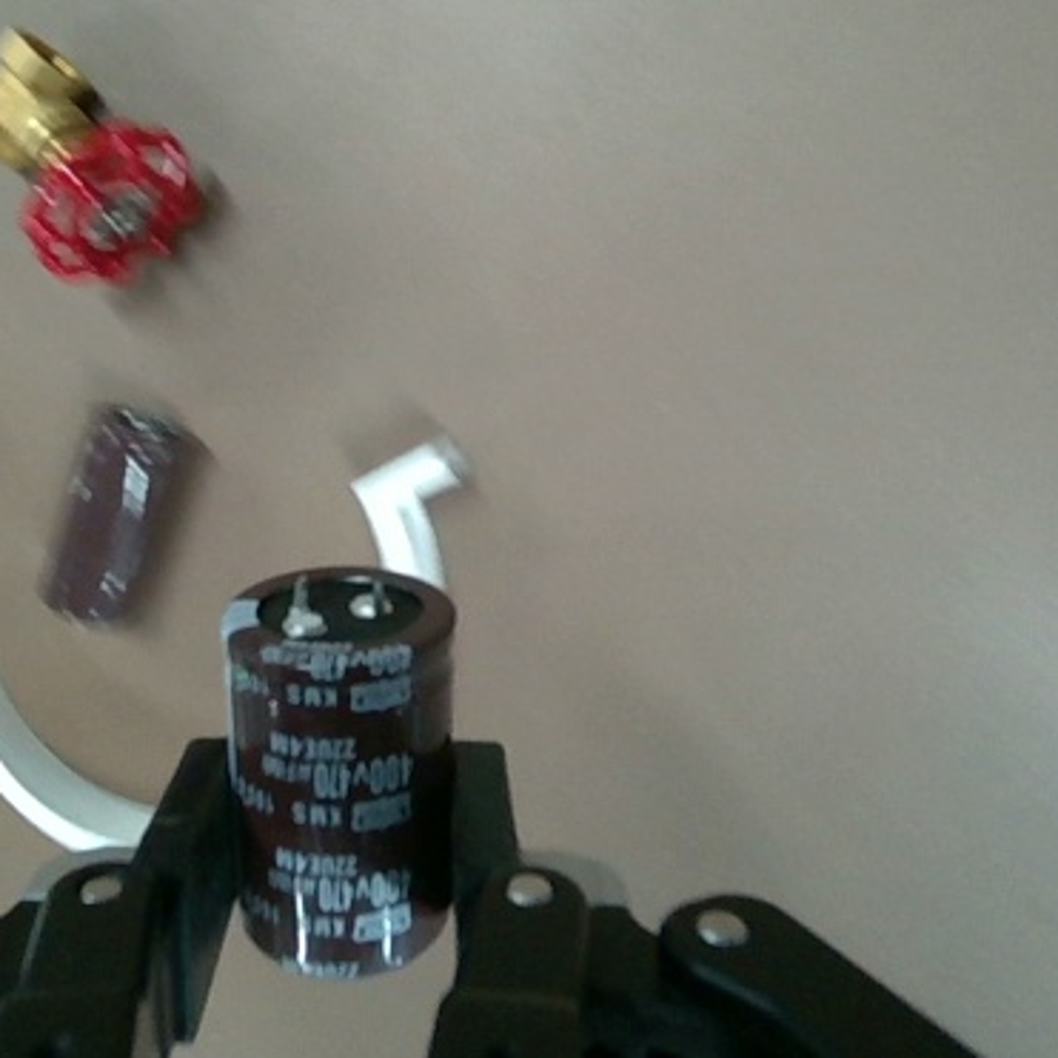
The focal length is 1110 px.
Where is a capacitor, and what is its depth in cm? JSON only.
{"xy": [337, 771], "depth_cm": 13.9}
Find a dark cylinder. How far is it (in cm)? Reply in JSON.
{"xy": [112, 514], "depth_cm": 33.1}
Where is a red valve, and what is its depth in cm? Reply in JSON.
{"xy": [104, 209], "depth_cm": 29.9}
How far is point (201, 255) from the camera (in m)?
0.34
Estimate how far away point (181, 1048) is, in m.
0.37
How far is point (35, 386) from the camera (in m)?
0.35
